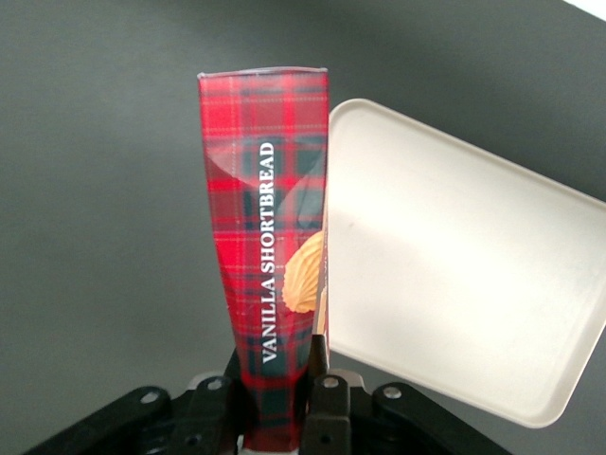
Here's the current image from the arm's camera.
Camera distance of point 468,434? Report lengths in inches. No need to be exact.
about 4 inches

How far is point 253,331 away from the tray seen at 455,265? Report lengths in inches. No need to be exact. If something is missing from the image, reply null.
about 14 inches

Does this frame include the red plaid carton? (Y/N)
Y

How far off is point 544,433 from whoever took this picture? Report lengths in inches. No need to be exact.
about 17 inches

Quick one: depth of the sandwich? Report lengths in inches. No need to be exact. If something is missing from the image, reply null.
null

